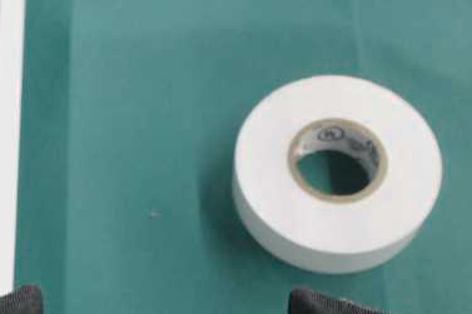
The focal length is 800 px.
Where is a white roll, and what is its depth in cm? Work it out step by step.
Pixel: (319, 232)
Endpoints: (234, 175), (441, 175)
Apparent size = 441 - 234 = 207 px
Physical size ≈ 7.5 cm
Distance = focal length * physical size / apparent size = 800 * 7.5 / 207 = 29.0 cm
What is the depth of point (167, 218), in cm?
30.8
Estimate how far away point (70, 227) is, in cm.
30.7
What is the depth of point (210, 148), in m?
0.320
